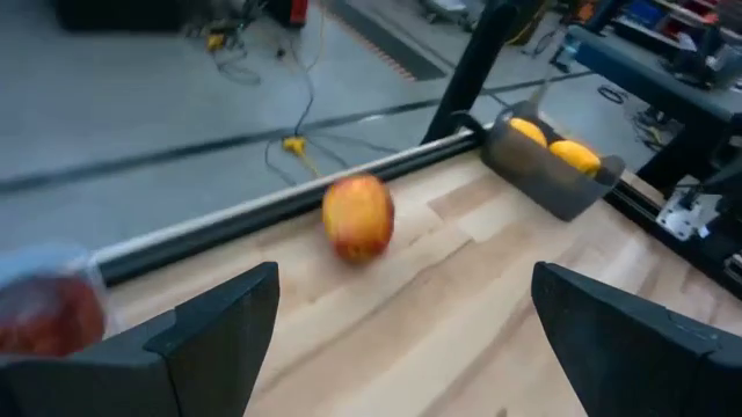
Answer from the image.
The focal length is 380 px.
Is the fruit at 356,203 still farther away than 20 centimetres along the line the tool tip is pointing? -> Yes.
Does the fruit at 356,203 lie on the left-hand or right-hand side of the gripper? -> Left.
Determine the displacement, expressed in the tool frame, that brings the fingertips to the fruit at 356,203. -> Left: 2.8 centimetres, down: 6.2 centimetres, forward: 25.2 centimetres.
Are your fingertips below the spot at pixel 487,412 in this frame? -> No.
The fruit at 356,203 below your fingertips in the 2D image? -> No.
